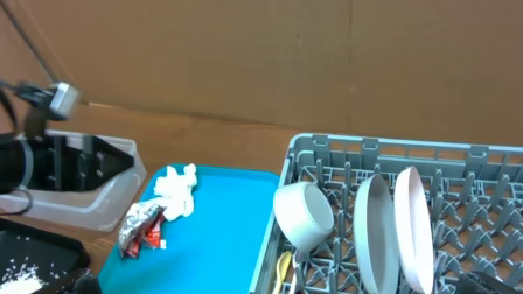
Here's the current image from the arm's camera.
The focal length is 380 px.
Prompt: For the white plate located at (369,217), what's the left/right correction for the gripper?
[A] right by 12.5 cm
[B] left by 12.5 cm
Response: A

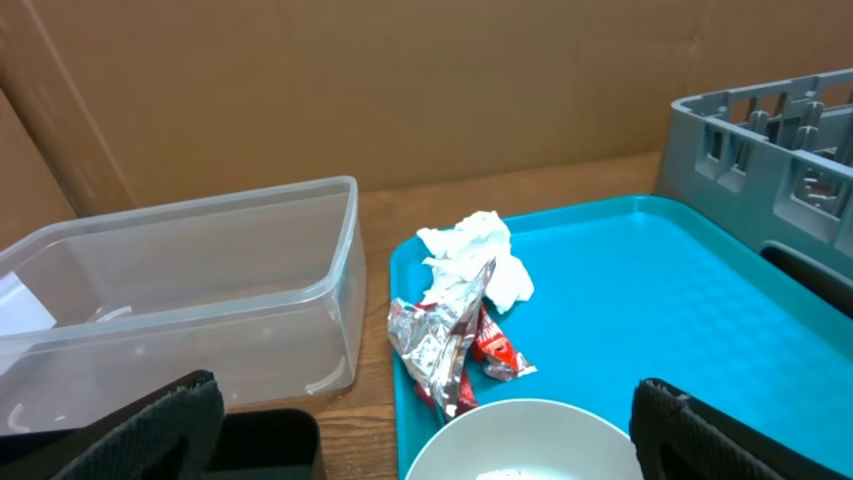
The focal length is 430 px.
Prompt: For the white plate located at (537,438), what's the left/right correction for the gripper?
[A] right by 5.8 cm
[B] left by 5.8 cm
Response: A

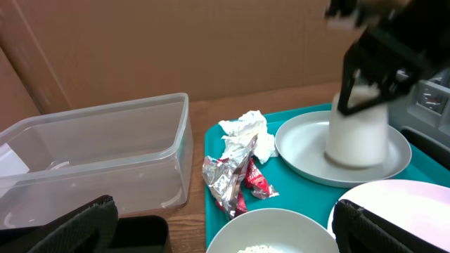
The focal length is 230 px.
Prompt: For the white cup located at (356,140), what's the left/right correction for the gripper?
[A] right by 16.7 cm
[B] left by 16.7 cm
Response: A

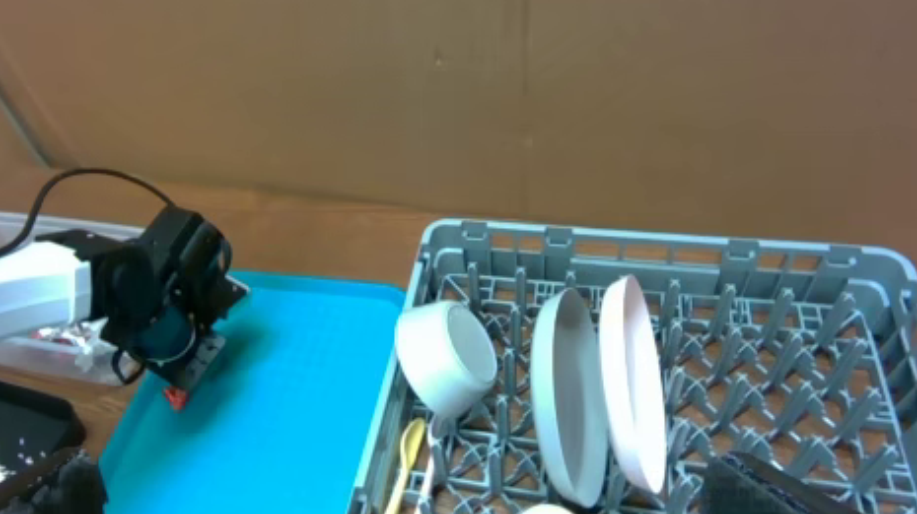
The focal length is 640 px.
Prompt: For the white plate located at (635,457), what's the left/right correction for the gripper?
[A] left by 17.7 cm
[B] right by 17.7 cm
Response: B

